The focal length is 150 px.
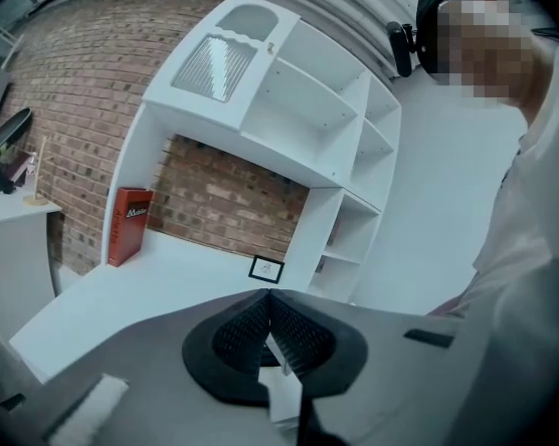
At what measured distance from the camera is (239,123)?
1.145 feet

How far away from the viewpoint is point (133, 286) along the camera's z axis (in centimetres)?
30.2

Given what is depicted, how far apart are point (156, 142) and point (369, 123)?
2.821 feet

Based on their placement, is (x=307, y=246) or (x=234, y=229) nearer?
(x=307, y=246)

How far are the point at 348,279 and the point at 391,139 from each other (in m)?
0.774

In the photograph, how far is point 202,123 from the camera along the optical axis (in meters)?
0.348

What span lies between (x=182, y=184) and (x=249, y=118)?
0.430m

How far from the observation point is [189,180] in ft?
1.989

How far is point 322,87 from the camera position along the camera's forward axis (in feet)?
1.435

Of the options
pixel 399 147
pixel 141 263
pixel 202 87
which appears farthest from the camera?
pixel 399 147

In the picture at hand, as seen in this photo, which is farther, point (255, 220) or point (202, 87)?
point (255, 220)

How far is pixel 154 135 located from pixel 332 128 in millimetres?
761

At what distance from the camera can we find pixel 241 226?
0.742m

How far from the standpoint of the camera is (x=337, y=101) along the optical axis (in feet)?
1.587

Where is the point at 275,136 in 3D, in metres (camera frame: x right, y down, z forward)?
(-0.011, -0.400, 0.636)

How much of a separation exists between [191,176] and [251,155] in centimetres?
31.0

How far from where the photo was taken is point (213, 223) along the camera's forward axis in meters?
0.688

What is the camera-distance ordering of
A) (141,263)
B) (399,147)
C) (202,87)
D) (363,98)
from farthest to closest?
(399,147) → (363,98) → (141,263) → (202,87)

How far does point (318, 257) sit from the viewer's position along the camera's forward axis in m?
0.568

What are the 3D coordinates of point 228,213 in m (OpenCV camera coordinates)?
(-0.245, -0.045, 0.705)

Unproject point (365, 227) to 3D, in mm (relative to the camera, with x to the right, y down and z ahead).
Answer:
(429, 25, 713)

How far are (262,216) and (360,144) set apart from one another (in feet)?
2.127

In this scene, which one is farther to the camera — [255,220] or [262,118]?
[255,220]
